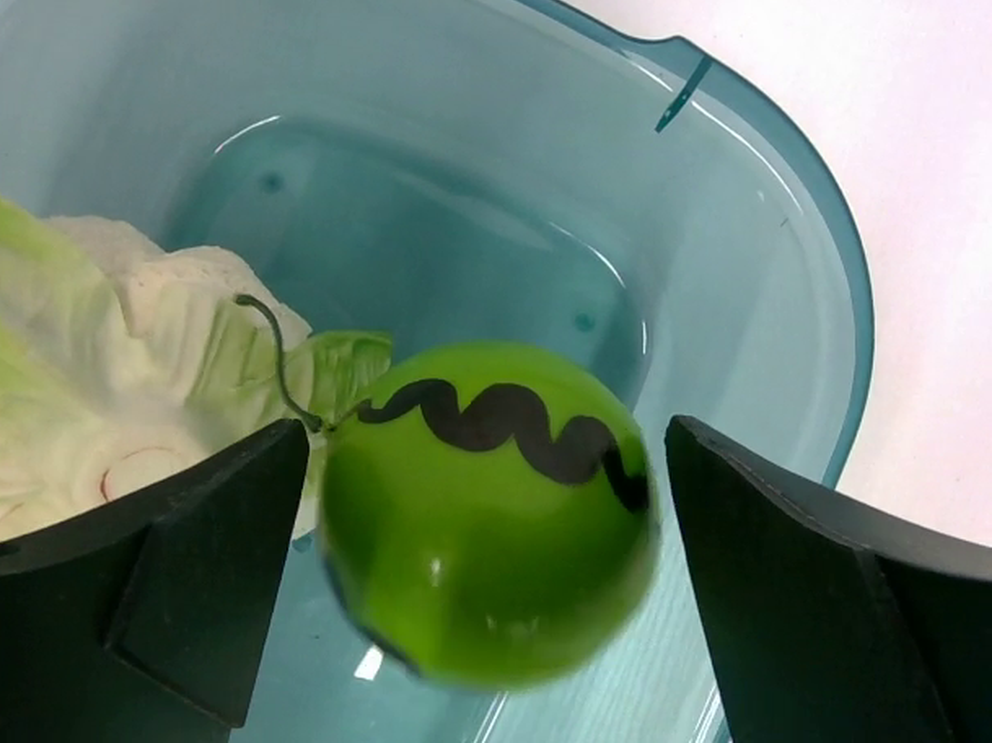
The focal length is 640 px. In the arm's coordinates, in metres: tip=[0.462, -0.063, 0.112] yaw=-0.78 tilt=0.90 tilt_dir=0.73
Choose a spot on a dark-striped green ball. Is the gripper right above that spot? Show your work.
Dark-striped green ball: pixel (487, 515)
Going straight down, the gripper lands at: (483, 434)
Gap right in the picture ≈ -0.001 m
Gap up in the picture ≈ -0.012 m
Picture right, in the arm's axes = (cos(yaw), sin(yaw)) = (cos(-0.78), sin(-0.78)) = (0.711, -0.703)
Picture up, in the arm's axes = (-sin(yaw), cos(yaw)) = (0.703, 0.711)
Move = gap right * picture right + gap up * picture up = -0.001 * (0.711, -0.703) + (-0.012) * (0.703, 0.711) = (-0.009, -0.008) m
Target = tip + move = (0.462, -0.063) + (-0.009, -0.008) = (0.453, -0.071) m
Length of the move = sqrt((-0.009)^2 + (-0.008)^2) = 0.012 m
Lined up (within 0.02 m)? 0.012 < 0.02, so yes
